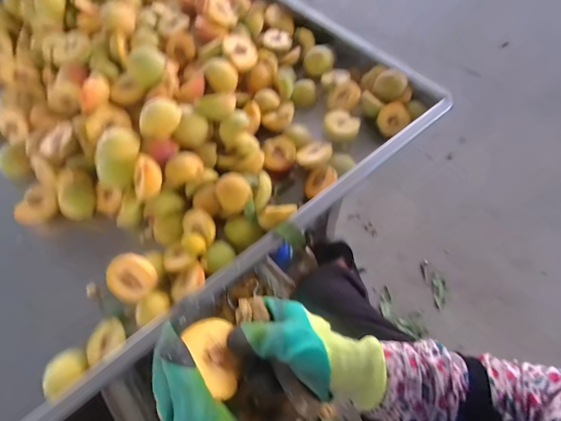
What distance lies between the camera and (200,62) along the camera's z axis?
61.4 centimetres

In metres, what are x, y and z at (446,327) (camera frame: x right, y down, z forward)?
(0.433, 0.307, 0.828)

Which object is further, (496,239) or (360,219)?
(496,239)

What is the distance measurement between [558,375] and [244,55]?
651 millimetres

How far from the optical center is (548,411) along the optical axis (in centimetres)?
26.6

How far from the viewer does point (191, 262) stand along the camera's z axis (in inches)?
18.05

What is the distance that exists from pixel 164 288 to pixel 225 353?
0.193m

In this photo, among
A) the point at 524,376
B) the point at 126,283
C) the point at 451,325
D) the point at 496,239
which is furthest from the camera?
the point at 496,239

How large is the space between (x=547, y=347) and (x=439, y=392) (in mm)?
701

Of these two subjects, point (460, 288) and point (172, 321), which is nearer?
point (172, 321)

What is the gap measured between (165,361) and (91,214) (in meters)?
0.394

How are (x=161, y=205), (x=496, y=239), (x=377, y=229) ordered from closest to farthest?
(x=161, y=205)
(x=377, y=229)
(x=496, y=239)

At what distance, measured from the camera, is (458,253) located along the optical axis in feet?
3.746

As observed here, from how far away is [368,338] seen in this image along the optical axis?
309 millimetres

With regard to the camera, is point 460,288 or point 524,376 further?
point 460,288

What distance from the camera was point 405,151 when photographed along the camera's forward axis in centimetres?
122.2

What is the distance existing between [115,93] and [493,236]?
137.3 centimetres

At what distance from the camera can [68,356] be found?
428 millimetres

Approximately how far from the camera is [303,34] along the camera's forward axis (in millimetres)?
681

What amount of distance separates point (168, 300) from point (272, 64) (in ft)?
1.602

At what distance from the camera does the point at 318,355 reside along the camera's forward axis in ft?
0.921

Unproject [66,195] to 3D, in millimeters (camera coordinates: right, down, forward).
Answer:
(-362, -25, 524)

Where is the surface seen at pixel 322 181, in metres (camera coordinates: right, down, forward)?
(0.072, -0.049, 0.533)
